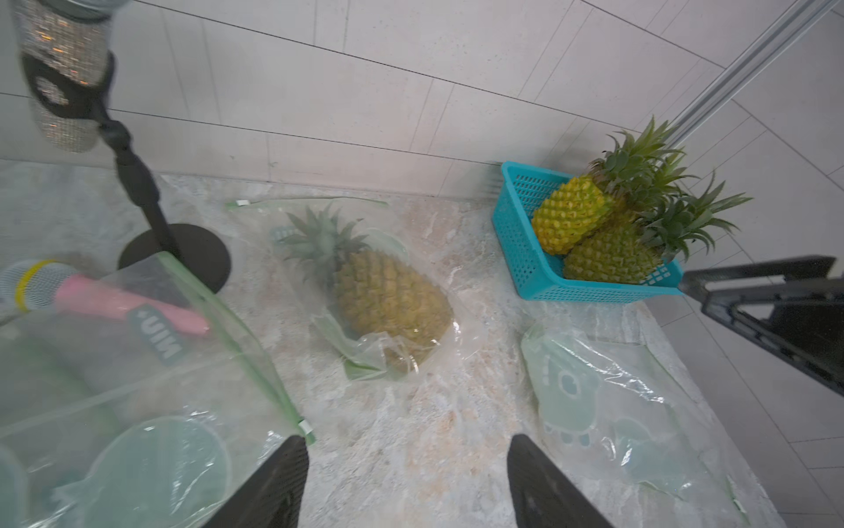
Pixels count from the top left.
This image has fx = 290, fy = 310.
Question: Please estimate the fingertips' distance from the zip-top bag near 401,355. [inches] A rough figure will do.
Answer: approx. 8 in

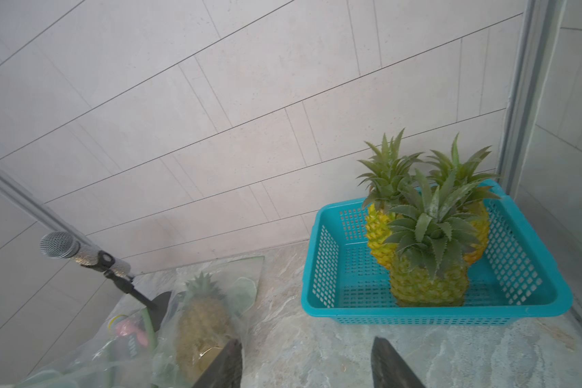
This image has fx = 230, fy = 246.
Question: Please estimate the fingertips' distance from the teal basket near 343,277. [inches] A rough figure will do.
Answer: approx. 18 in

